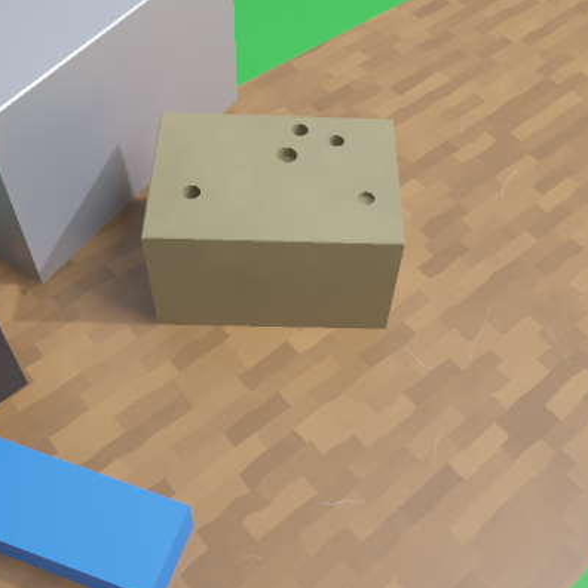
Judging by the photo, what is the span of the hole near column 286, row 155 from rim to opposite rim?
~0.9 cm
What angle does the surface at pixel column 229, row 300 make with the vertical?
~0°
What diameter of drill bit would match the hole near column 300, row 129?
~0.8 cm
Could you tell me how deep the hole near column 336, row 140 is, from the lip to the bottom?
~0.6 cm
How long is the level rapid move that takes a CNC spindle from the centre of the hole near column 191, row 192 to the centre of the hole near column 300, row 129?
~5.9 cm
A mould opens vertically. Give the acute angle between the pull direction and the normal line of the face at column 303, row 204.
~0°
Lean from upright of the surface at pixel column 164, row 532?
~90°
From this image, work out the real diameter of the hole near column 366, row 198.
~0.7 cm
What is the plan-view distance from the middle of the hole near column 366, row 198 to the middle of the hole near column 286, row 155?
~4.1 cm
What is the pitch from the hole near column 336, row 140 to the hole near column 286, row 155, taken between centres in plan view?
~2.4 cm
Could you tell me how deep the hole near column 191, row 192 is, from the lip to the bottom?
~0.7 cm
